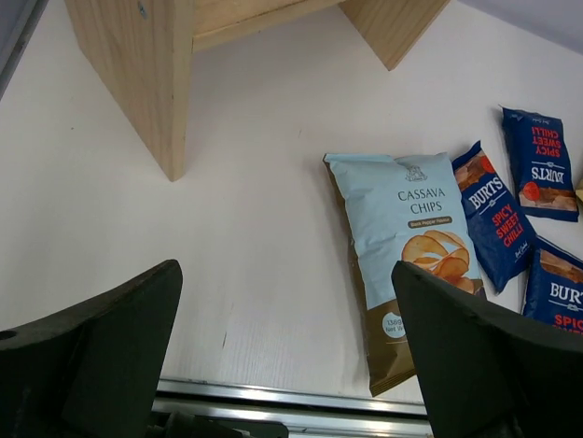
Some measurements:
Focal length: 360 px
The point at (392, 79) has a depth from the camera of 22.5 in.
From where the picture was taken, the point at (465, 346) is about 3.5 in away.
The z-distance from the camera to the point at (215, 323) is 15.2 in.
Measured from the camera, the closer of the point at (441, 145) and the point at (143, 148) is the point at (143, 148).
The point at (360, 169) lies at roughly 16.4 in from the camera.
The estimated depth of the point at (345, 211) from the camera is 18.5 in.
